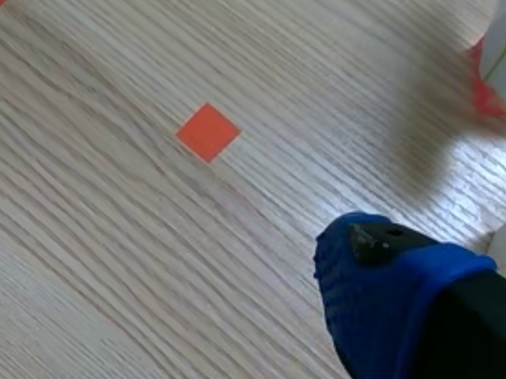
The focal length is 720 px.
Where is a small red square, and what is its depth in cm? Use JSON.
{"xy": [206, 132], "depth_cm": 31.0}
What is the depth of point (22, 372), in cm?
28.5
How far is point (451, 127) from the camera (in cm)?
31.4
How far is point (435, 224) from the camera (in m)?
0.305
